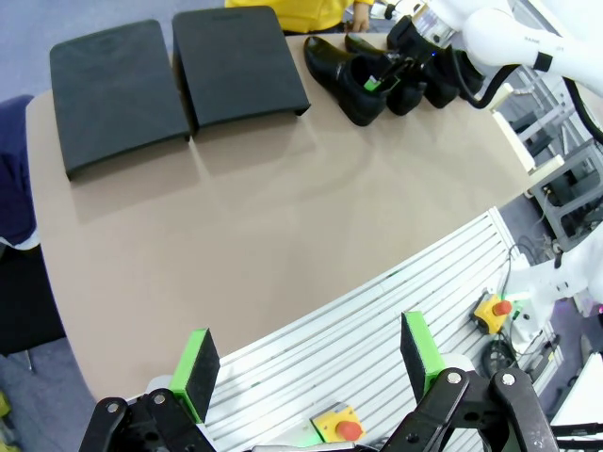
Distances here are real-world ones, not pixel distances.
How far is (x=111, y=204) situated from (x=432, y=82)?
2.589ft

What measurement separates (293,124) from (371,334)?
0.47m

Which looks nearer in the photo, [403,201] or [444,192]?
[403,201]

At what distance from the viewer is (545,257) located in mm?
2106

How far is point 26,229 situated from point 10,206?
0.09 m

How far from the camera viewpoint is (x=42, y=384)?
38.86 inches

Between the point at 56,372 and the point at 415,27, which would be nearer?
the point at 415,27

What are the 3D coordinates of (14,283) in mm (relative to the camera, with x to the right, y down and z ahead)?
(-881, 160, 757)

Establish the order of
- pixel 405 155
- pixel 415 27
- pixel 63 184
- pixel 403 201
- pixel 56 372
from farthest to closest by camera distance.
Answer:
pixel 56 372 → pixel 405 155 → pixel 403 201 → pixel 415 27 → pixel 63 184

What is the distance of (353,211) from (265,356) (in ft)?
1.06

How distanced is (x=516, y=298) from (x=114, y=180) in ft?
3.22

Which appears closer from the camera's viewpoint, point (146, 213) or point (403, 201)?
point (146, 213)

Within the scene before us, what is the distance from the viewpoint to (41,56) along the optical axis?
4.683 ft

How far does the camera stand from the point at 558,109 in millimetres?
1731

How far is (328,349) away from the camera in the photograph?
2.194 ft

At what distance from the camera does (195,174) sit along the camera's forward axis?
559 mm

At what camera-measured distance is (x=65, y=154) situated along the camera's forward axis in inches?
16.83

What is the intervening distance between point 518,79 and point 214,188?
372.0 centimetres

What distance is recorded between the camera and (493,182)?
81.5 cm

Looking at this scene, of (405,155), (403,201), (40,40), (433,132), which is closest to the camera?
(403,201)

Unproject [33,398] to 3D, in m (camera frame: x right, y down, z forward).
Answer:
(-1.107, 0.682, 0.946)

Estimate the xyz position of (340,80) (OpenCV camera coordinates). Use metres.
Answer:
(0.073, -0.314, 0.665)

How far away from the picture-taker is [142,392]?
0.42 m
